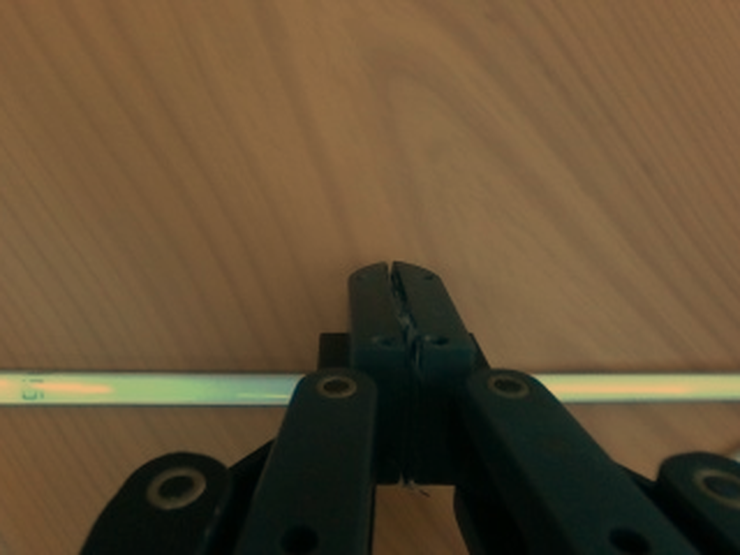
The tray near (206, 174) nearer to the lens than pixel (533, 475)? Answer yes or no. no
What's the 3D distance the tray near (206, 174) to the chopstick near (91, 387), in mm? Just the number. 55
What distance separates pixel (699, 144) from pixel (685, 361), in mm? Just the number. 48
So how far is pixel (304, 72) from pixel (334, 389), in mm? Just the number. 75
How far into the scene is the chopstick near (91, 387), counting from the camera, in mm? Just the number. 112
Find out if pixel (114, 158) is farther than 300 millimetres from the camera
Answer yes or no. no
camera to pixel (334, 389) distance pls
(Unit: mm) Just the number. 72
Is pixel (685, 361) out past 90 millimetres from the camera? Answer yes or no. yes
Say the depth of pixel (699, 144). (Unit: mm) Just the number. 113
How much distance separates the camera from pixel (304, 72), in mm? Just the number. 113
